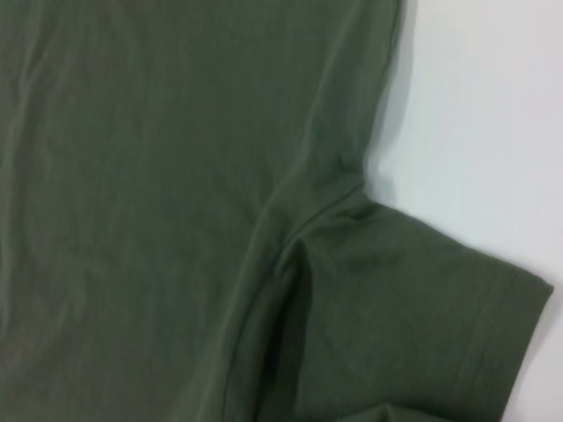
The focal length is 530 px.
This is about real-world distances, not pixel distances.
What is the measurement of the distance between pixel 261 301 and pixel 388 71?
0.13 metres

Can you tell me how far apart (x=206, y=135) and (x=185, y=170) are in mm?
23

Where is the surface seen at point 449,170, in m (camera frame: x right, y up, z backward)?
(0.074, 0.019, -0.243)

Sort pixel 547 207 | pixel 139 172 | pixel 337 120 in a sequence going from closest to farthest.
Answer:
pixel 547 207
pixel 337 120
pixel 139 172

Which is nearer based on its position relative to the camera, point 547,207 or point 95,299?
point 547,207

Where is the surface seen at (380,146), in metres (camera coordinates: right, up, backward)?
(0.045, 0.032, -0.259)

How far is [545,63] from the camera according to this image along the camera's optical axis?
24.0 cm

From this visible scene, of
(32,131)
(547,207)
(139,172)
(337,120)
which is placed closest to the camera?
(547,207)

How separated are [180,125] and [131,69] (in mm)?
60

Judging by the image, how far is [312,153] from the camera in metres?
0.27

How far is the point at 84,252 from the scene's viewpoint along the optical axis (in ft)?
0.99

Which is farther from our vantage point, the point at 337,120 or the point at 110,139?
the point at 110,139

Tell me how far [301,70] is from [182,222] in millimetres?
103

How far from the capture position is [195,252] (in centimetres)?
27.5

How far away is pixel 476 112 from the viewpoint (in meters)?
0.25

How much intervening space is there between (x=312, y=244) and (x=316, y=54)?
105 mm

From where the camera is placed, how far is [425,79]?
0.851ft

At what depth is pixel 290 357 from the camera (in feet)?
0.81

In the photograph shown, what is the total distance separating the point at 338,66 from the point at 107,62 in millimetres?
158

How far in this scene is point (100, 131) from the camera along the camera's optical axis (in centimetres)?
32.7

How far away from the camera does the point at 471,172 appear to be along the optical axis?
239 millimetres

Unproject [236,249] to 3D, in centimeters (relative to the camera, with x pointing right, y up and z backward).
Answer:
(-2.5, -1.8, -26.8)

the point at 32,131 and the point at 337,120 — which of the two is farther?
the point at 32,131
